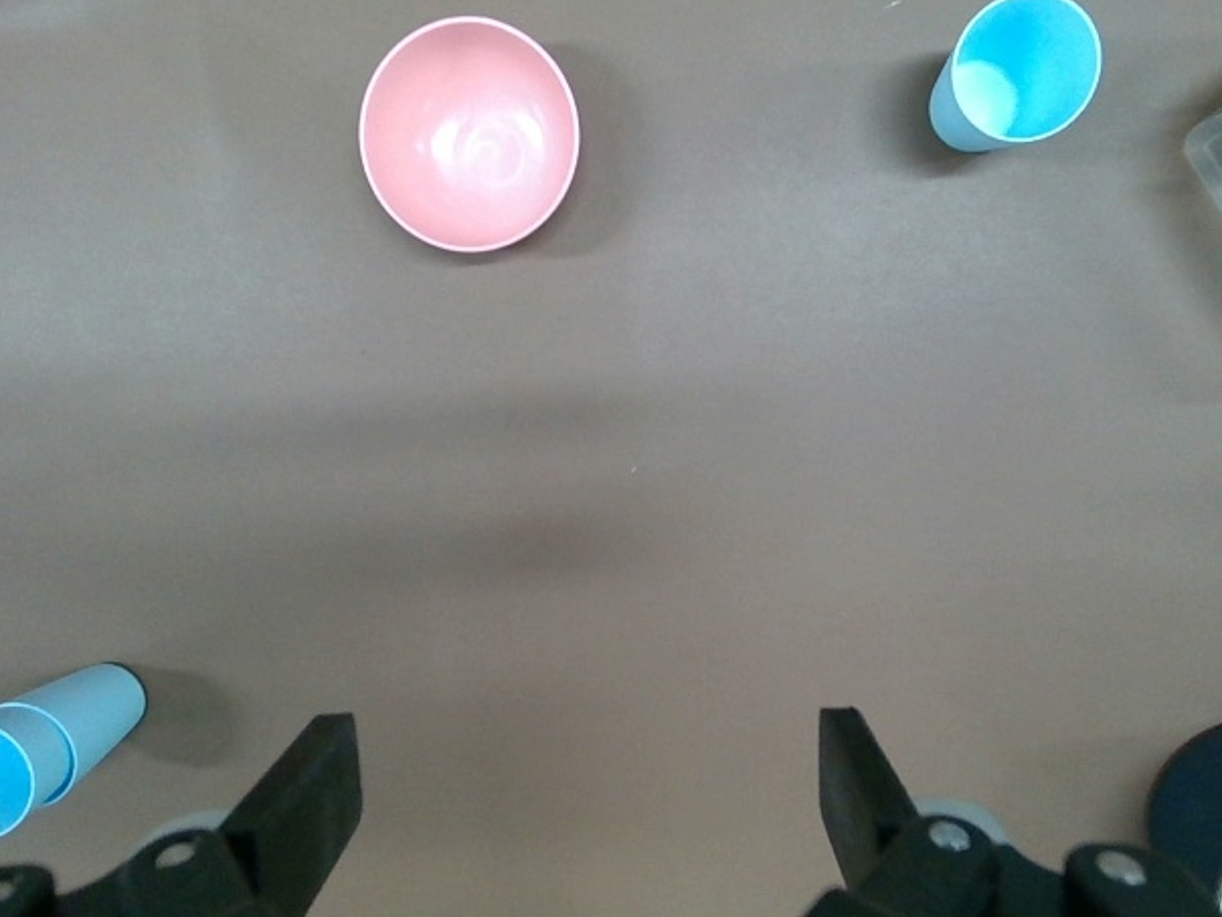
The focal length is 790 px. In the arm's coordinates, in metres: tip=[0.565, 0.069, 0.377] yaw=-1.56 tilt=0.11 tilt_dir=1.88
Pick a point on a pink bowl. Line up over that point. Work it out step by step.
Pink bowl: at (470, 126)
Spot straight below the gripper: (679, 441)
Error right in the image ≈ -0.130 m
Error up in the image ≈ 0.204 m
Image right, in the arm's axes = (cos(yaw), sin(yaw)) = (cos(-1.56), sin(-1.56)) = (0.011, -1.000)
Image up, in the arm's axes = (-sin(yaw), cos(yaw)) = (1.000, 0.011)
Move = error right × image right + error up × image up = -0.130 × (0.011, -1.000) + 0.204 × (1.000, 0.011) = (0.203, 0.132) m
Target = tip + move = (0.565, 0.069) + (0.203, 0.132) = (0.768, 0.201) m
Distance to move = √(0.203² + 0.132²) = 0.242 m
Lined up before the move (within 0.02 m)? 0.242 ≥ 0.02, so no
